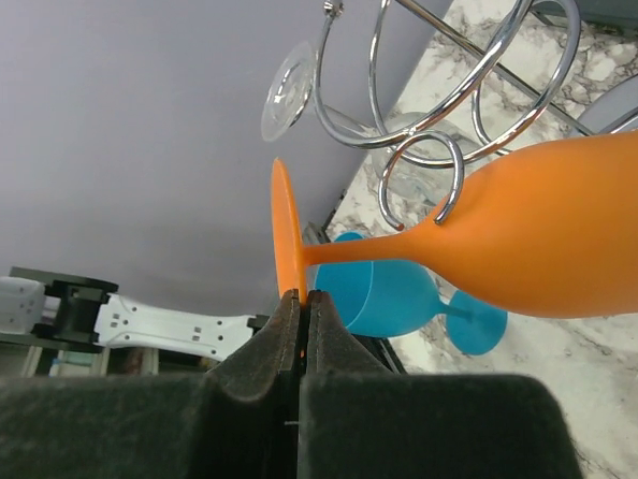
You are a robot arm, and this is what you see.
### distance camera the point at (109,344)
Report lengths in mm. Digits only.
502

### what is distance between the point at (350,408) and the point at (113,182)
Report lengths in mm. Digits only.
706

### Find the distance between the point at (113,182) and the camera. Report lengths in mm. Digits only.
653

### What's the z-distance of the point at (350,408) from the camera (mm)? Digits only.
32

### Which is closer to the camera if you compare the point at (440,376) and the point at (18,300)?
point at (440,376)

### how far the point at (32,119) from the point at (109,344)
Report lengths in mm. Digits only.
330

